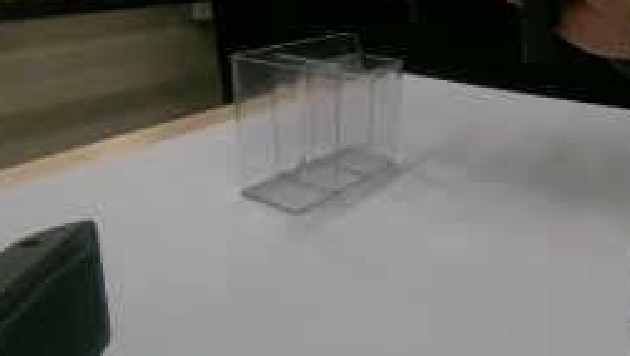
nearer of the spot at <287, 254> and the spot at <84, 86>: the spot at <287, 254>
direct distance the spot at <287, 254>–the spot at <325, 334>: 76 millimetres
farther from lens, the spot at <149, 89> or the spot at <325, 334>: the spot at <149, 89>
